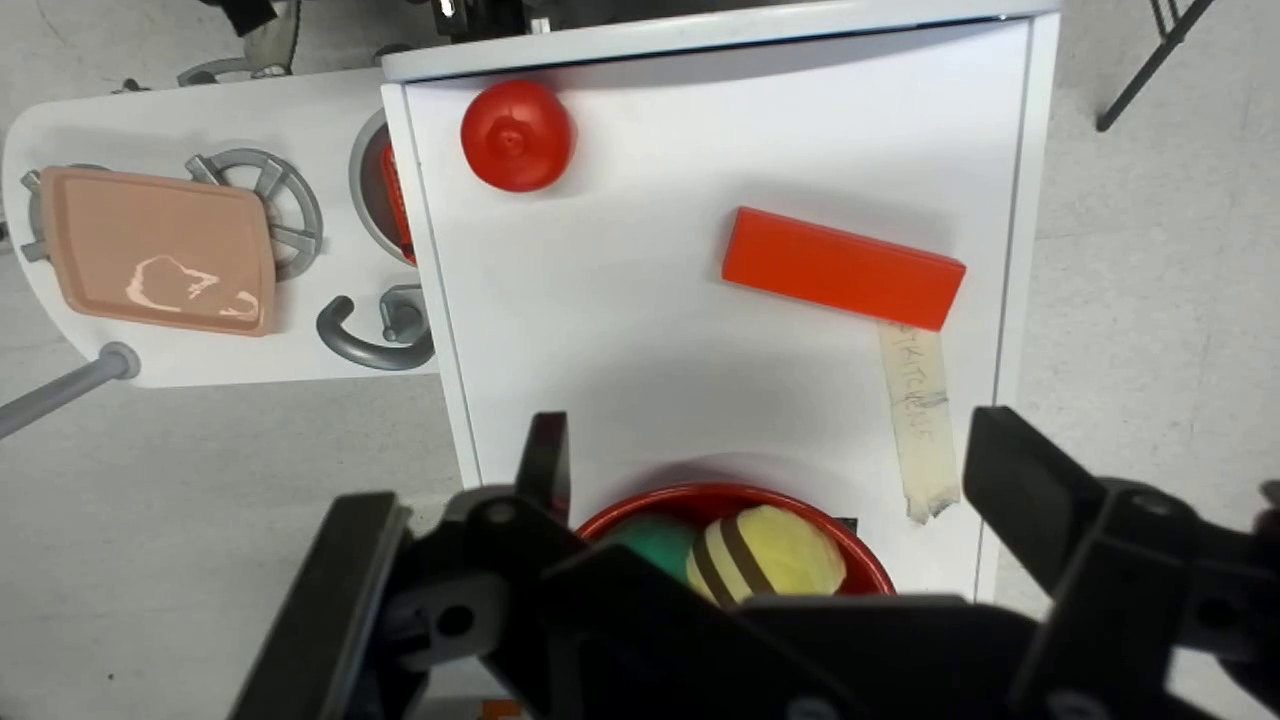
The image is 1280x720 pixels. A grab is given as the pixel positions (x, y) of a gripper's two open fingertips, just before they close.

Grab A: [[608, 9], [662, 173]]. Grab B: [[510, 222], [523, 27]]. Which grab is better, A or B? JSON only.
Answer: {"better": "B", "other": "misses"}

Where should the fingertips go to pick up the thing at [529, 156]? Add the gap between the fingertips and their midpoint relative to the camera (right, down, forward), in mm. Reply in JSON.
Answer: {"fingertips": [[500, 52], [560, 208]], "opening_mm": 60, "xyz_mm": [-41, -87, 282]}

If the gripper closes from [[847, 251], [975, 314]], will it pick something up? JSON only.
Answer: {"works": false, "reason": "finger_hits_object"}

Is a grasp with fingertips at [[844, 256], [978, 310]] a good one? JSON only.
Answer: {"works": false, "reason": "finger_hits_object"}

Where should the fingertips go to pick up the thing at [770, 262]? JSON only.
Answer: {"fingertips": [[817, 323], [856, 204]]}

